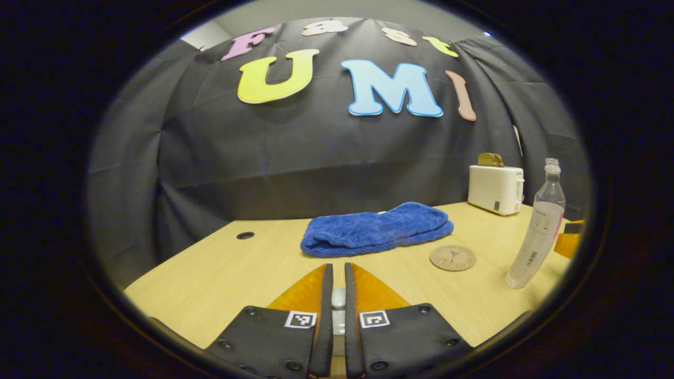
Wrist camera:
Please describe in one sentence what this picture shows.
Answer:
A fisheye view shows a gripper with orange and black fingers facing a light wooden table that holds a blue cloth, a flat brown disc, a transparent bottle and a white toaster, with colourful letters on a dark curtain behind.
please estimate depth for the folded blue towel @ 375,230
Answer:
Around 37.3 cm.
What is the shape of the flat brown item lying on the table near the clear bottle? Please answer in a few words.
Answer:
Round and flat.
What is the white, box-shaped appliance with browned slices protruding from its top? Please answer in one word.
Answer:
Toaster
